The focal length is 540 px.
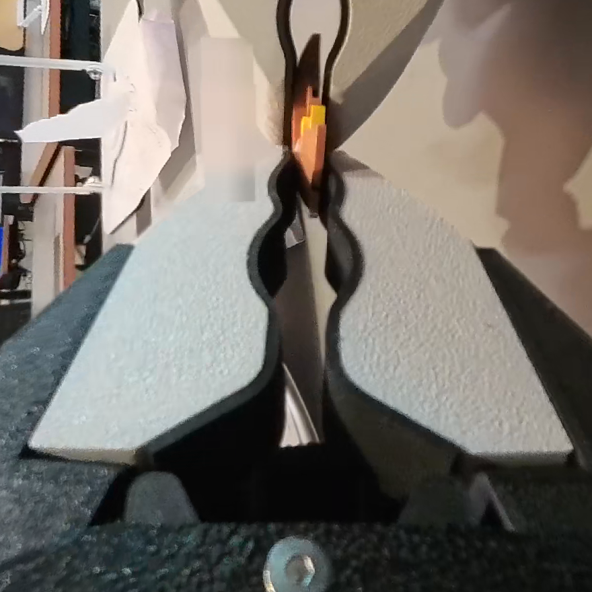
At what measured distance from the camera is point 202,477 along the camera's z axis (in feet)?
0.24

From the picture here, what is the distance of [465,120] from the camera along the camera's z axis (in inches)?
7.12

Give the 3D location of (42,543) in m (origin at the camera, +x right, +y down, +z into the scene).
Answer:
(-0.025, 0.024, 0.060)

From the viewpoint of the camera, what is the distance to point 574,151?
0.490 ft

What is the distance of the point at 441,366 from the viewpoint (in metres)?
0.07

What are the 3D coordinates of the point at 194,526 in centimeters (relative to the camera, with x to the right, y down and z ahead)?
(-1.0, 2.1, 5.7)

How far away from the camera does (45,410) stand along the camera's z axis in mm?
71

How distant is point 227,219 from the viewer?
100 millimetres

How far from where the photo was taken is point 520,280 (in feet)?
0.29

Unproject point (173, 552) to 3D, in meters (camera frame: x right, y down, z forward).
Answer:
(-0.011, 0.023, 0.056)

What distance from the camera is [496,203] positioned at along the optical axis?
6.82 inches

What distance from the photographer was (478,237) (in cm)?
18.1
